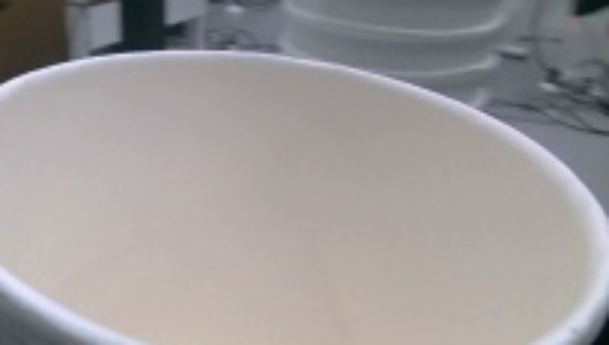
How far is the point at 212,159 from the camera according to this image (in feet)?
0.316

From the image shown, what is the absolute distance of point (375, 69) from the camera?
22.6 centimetres

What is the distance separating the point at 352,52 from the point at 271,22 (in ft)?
11.248

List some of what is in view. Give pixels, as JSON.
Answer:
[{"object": "cup", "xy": [265, 287]}]

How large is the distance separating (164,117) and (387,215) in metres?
0.034

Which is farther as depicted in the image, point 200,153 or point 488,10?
point 488,10

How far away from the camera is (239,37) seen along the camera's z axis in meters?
3.258

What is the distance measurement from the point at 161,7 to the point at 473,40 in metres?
1.307

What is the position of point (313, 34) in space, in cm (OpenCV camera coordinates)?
(0.2, -4.8, 23.1)

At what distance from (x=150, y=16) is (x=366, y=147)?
1418 mm

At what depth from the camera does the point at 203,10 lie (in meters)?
2.855

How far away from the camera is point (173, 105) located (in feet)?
0.307

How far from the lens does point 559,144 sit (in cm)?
251.5

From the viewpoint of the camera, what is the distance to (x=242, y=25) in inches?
136.71

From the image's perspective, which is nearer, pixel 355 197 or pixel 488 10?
pixel 355 197

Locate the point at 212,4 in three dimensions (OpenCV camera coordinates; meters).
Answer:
(-0.562, -1.010, 3.882)

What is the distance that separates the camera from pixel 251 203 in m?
0.097
